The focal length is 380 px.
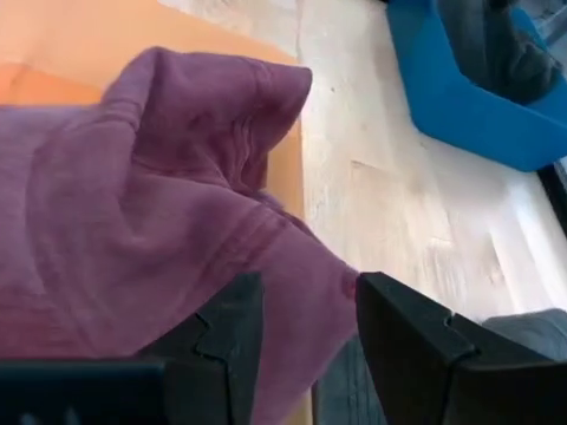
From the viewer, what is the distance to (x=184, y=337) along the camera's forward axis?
65 mm

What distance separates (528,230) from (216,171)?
13.24 inches

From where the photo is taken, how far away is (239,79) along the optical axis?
0.166 meters

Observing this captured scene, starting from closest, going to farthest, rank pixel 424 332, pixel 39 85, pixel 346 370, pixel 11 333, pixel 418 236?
pixel 424 332, pixel 11 333, pixel 346 370, pixel 39 85, pixel 418 236

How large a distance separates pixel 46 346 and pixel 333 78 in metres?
0.332

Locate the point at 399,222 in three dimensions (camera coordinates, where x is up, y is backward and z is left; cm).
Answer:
(-0.8, -30.4, -9.1)

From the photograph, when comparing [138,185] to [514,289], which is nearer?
[138,185]

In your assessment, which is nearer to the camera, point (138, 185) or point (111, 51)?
point (138, 185)

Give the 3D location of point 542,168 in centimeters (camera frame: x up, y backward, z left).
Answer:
(5.0, -43.9, -29.4)

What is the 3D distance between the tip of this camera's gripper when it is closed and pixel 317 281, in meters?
0.016

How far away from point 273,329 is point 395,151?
26.9 cm

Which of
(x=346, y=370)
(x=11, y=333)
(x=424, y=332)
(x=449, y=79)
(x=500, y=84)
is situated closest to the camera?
(x=424, y=332)

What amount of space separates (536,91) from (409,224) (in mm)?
263

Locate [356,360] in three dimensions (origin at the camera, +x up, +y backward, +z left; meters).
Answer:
(-0.072, -0.186, -0.035)

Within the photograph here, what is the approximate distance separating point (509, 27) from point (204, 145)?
39.7 cm

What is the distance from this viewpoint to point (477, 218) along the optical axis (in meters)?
0.349

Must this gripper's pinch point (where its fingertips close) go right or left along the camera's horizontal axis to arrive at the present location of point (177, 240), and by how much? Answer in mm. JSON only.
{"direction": "left", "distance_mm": 40}

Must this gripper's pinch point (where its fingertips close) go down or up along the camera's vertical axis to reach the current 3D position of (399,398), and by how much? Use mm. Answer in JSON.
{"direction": "down", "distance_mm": 19}

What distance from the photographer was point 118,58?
0.795 ft

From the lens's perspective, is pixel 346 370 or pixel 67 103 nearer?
pixel 346 370

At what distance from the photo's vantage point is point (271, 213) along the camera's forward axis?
0.129 metres

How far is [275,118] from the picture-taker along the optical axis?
0.196 metres

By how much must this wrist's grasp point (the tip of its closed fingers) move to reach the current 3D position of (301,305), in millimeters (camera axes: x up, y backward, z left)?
(-10, -14, 2)

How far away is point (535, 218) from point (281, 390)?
0.373 metres

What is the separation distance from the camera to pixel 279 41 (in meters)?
0.368

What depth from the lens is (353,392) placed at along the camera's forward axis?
0.574 feet

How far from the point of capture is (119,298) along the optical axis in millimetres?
113
